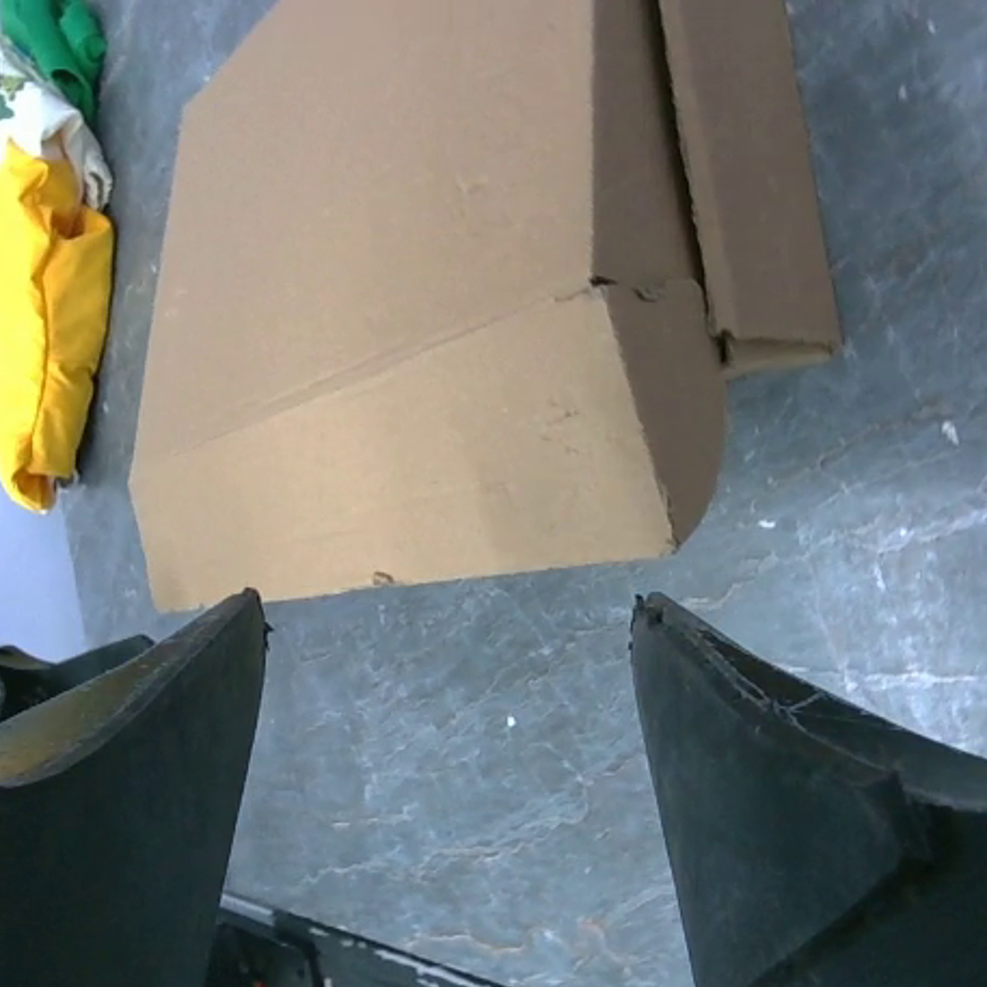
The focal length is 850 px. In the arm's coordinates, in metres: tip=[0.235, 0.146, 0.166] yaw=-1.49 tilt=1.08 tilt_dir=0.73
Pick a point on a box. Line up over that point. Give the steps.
Box: at (452, 325)
Where the gripper would land: (834, 540)
Error right in the image ≈ -0.047 m
Error up in the image ≈ 0.058 m
Image right, in the arm's axes = (cos(yaw), sin(yaw)) = (cos(-1.49), sin(-1.49)) = (0.081, -0.997)
Image up, in the arm's axes = (-sin(yaw), cos(yaw)) = (0.997, 0.081)
Move = error right * image right + error up * image up = -0.047 * (0.081, -0.997) + 0.058 * (0.997, 0.081) = (0.054, 0.052) m
New position = tip + move = (0.235, 0.146) + (0.054, 0.052) = (0.289, 0.198) m
Distance to move = sqrt(0.054^2 + 0.052^2) = 0.075 m
Lined up to begin with (within 0.02 m)? 0.075 >= 0.02, so no
